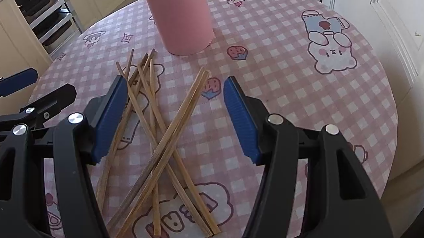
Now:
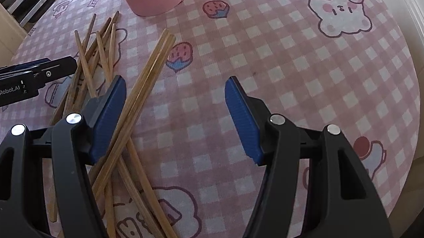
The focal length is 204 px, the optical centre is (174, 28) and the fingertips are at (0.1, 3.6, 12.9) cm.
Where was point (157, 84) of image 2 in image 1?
[195, 108]
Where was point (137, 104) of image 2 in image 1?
[181, 123]
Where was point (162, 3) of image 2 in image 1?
[194, 46]
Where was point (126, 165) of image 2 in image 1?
[172, 169]
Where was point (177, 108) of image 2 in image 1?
[211, 126]
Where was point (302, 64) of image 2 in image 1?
[302, 93]
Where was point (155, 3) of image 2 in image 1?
[189, 46]
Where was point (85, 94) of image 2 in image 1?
[130, 114]
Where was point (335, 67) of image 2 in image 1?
[326, 95]
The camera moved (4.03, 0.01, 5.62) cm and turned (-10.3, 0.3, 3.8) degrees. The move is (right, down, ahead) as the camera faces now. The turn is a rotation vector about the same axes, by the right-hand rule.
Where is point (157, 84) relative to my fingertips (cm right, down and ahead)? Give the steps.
In image 1: (195, 108)
Lens distortion: small
Without the rotation = (195, 108) rotated by (10.3, -0.3, -3.8) degrees = (197, 67)
Parallax in x = 197 - 157 = 40 px
Pixels from centre = 197 - 174 = 23 px
Depth = (focal length * move right - pixels from centre * move ahead) / parallax = (204 * 4.03 - 23 * 5.62) / 40 = (822.12 - 129.26) / 40 = 692.86 / 40 = 17.3 cm
Right of the camera ~ -1.5 cm
Down from the camera ~ 4.9 cm
From the fingertips = (right, down, depth) - fingertips = (-1.5, 4.9, 17.3) - (0.1, 3.6, 12.9) = (-1.6, 1.3, 4.4) cm
If I closed now, would that point be between the fingertips? no
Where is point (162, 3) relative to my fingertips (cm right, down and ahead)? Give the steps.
In image 1: (194, 46)
Lens distortion: small
Without the rotation = (194, 46) rotated by (10.3, -0.3, -3.8) degrees = (193, 8)
Parallax in x = 193 - 162 = 31 px
Pixels from centre = 193 - 174 = 19 px
Depth = (focal length * move right - pixels from centre * move ahead) / parallax = (204 * 4.03 - 19 * 5.62) / 31 = (822.12 - 106.78) / 31 = 715.34 / 31 = 23.1 cm
Right of the camera = (x - centre x) * depth / focal length = (162 - 174) * 23.1 / 204 = -1.4 cm
Down from the camera = (y - centre y) * depth / focal length = (3 - 28) * 23.1 / 204 = -2.8 cm
From the fingertips = (right, down, depth) - fingertips = (-1.4, -2.8, 23.1) - (0.1, 3.6, 12.9) = (-1.5, -6.4, 10.2) cm
If I closed now, would that point be between the fingertips? no
